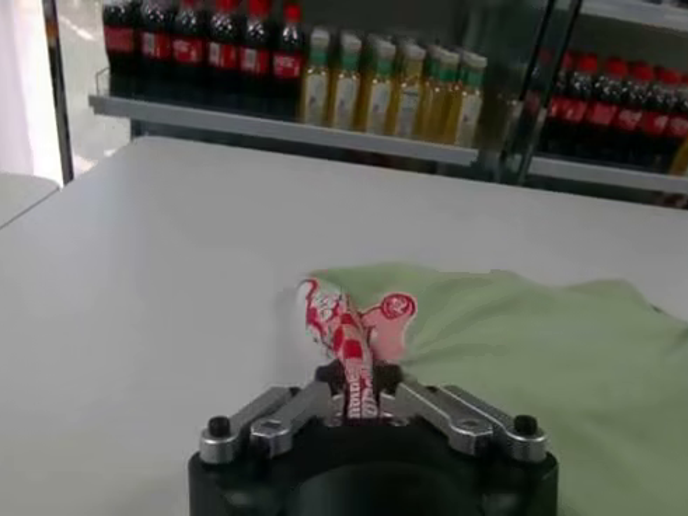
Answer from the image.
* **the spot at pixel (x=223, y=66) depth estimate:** 39.6 in
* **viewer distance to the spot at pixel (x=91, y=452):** 7.3 in
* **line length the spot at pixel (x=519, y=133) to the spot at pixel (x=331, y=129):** 16.4 in
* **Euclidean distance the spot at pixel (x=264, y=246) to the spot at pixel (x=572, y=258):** 11.3 in
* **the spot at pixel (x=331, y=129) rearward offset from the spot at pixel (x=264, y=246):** 27.7 in
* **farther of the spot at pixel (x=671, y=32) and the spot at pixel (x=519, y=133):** The spot at pixel (x=671, y=32)
